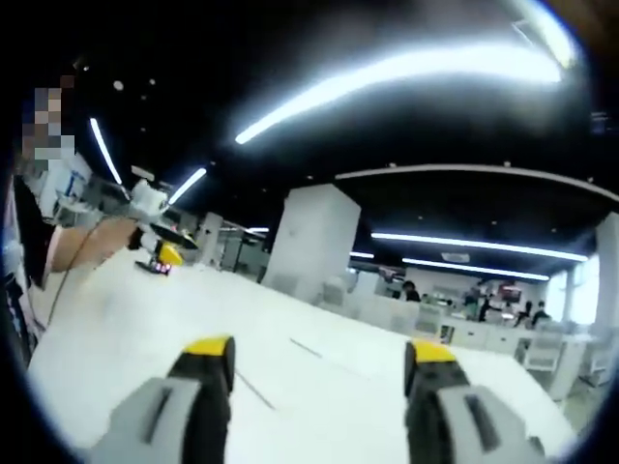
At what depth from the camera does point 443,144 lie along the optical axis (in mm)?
1940

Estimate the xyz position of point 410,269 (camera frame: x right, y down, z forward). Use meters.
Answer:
(2.273, 0.615, 4.531)

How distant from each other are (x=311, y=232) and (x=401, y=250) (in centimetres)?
266.2

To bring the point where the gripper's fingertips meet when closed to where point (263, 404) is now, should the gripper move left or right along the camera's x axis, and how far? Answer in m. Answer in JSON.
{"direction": "left", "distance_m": 0.080}

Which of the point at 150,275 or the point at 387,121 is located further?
the point at 387,121

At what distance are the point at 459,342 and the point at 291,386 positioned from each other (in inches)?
75.75

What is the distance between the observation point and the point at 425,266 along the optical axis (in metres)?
4.36

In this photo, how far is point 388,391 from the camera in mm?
282

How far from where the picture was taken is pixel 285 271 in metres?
3.18

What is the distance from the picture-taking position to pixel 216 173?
11.784ft

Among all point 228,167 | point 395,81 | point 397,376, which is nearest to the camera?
point 397,376

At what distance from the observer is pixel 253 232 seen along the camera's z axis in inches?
194.97

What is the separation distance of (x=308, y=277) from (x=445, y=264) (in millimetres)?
3374

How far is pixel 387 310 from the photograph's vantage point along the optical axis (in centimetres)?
102.5

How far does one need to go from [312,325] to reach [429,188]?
3279 mm

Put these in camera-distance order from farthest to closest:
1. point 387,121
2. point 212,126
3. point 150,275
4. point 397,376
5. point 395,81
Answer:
point 212,126 → point 387,121 → point 395,81 → point 150,275 → point 397,376

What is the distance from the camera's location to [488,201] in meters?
2.67

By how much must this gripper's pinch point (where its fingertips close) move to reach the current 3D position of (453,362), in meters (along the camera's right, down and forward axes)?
(0.053, 0.001, -0.060)

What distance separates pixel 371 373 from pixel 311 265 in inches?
105.52

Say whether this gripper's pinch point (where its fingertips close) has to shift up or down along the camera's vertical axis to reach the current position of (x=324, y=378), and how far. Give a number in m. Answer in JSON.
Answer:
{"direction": "down", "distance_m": 0.188}

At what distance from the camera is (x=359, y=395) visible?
0.26 metres

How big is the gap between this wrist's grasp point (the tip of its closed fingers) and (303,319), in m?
0.64

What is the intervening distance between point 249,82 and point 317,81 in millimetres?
788

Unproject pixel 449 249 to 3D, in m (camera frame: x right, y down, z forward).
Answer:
(3.167, 0.144, 4.114)

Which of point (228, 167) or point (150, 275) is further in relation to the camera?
point (228, 167)

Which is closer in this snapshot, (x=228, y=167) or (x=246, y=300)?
(x=246, y=300)

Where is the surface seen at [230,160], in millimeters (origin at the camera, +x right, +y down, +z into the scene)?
(-1539, -1485, 3180)
